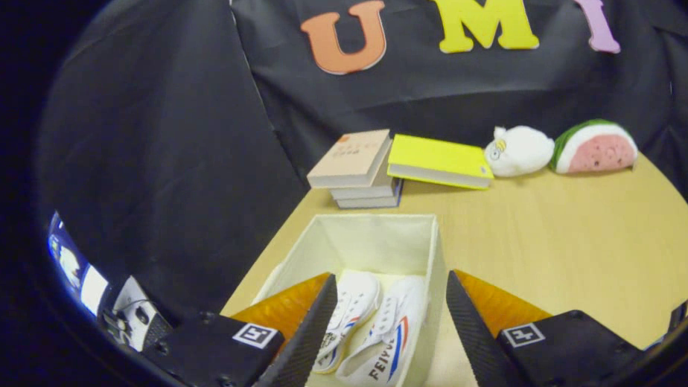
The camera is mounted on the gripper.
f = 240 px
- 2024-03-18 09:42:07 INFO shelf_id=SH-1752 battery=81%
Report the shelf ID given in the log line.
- The shelf ID is SH-1752.
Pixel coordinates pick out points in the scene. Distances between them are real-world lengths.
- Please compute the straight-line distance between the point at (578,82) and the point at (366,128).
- 34.7 in.
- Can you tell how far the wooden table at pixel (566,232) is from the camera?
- 12.3 in.
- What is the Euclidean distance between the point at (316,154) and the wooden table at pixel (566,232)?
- 38.8 in.
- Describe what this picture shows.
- A gripper is positioned over a table with an open box holding a pair of shoes, with books and plush toys behind it and colorful letters on a dark cloth backdrop.
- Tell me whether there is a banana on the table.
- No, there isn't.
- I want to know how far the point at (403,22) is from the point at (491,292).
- 35.1 in.
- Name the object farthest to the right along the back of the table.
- A watermelon slice plush
